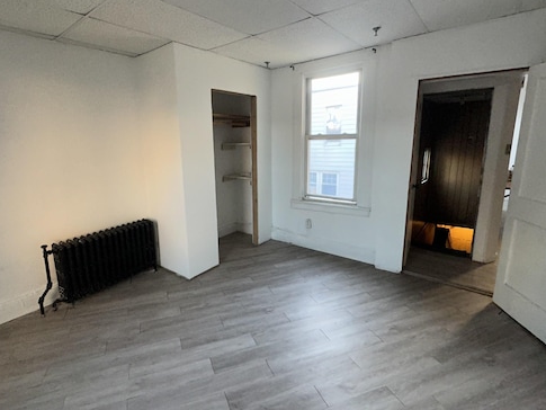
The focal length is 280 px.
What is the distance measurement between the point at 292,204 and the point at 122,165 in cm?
235

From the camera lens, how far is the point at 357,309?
2.66 m

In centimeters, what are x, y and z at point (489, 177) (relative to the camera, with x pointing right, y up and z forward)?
(251, 34, 356)

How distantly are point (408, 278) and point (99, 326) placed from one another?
3142 mm

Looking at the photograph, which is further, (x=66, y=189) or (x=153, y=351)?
(x=66, y=189)

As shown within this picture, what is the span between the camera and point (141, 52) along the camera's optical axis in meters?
2.77

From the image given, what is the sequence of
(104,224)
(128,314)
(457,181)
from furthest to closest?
(457,181)
(104,224)
(128,314)

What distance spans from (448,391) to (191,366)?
163cm

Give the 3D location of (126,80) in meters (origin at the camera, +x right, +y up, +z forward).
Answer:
(-1.66, 1.40, 2.86)

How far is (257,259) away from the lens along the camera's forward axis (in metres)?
3.66

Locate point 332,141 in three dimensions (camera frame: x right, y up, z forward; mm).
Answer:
(759, 858, 3735)

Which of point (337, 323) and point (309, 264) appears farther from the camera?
point (309, 264)

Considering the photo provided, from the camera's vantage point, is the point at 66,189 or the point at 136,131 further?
the point at 136,131

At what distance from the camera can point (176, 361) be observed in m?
1.96

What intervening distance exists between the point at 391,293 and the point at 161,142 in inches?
113

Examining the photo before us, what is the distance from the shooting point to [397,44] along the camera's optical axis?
9.51 ft

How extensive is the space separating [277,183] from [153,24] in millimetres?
2601

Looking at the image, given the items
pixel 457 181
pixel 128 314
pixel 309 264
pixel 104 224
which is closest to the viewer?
pixel 128 314

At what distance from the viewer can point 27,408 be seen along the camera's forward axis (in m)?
1.54

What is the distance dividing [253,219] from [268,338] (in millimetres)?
2084

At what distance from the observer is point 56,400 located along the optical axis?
1606mm

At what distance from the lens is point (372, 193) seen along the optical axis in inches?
136

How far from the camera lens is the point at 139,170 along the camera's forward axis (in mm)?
3118
